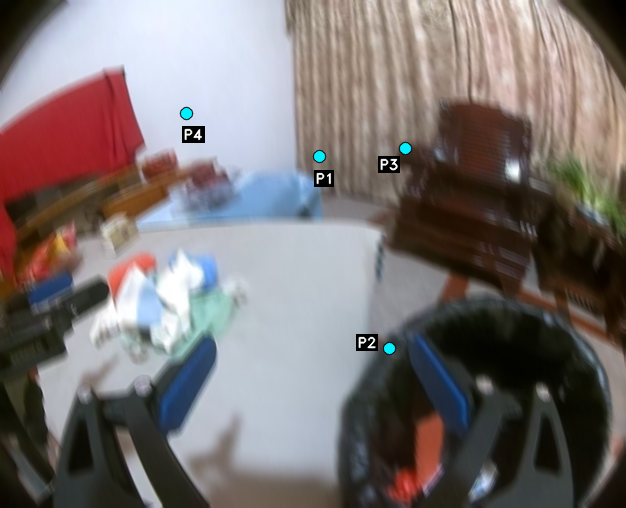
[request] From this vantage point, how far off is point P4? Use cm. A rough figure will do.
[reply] 139 centimetres
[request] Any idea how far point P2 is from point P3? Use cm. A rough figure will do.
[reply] 118 centimetres
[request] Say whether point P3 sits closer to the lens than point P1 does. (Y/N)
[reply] Y
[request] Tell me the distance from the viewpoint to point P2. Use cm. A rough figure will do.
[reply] 21 centimetres
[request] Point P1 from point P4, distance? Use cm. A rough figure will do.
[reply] 142 centimetres
